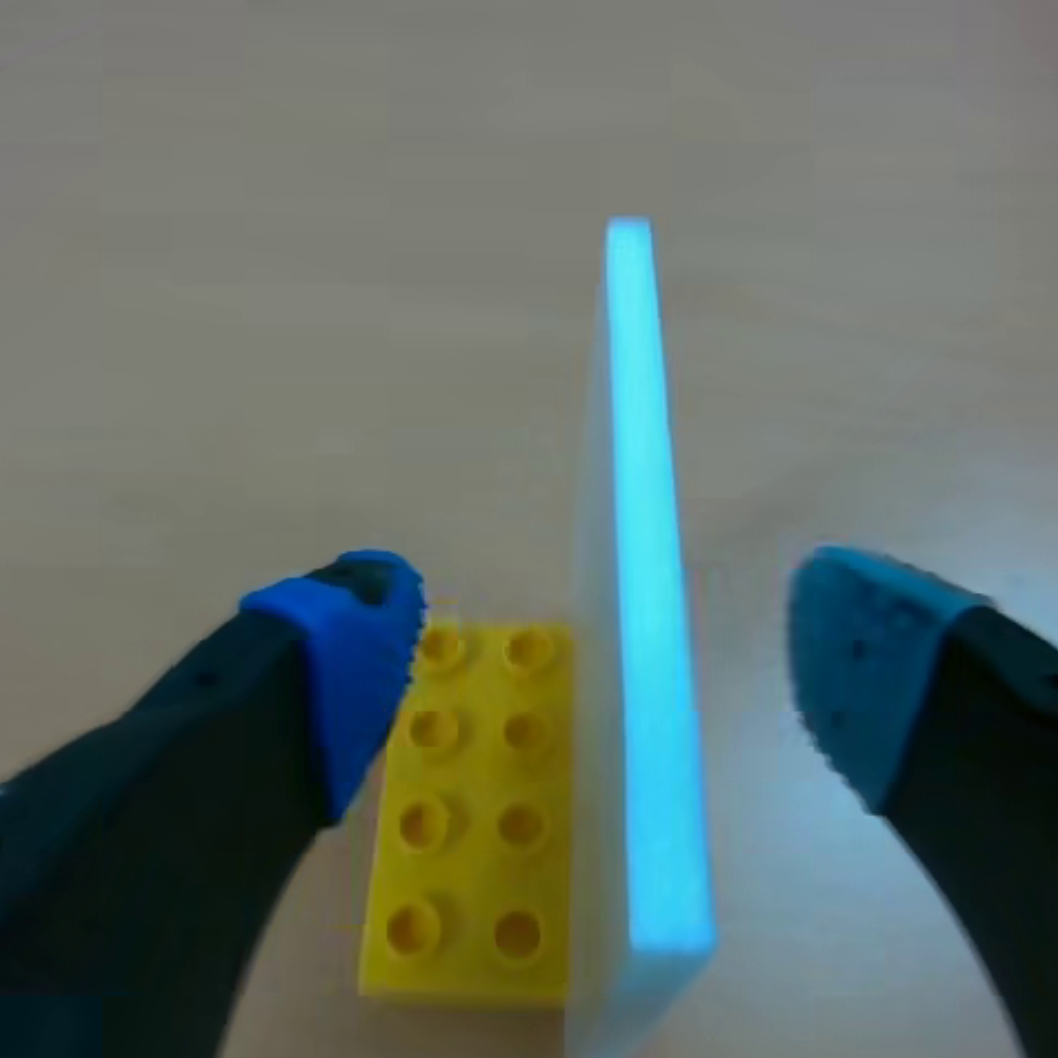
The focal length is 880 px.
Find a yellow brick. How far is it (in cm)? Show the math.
Location: (467, 910)
Edges: (462, 1003), (479, 625)
Apparent size = √((479 - 462)² + (1003 - 625)²) = 378 px
Actual size ≈ 6.3 cm
Distance from the camera = focal length · actual size / apparent size = 880 · 6.3 / 378 = 14.7 cm
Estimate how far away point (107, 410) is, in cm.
21.7
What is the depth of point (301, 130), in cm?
28.4
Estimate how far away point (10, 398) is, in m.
0.217
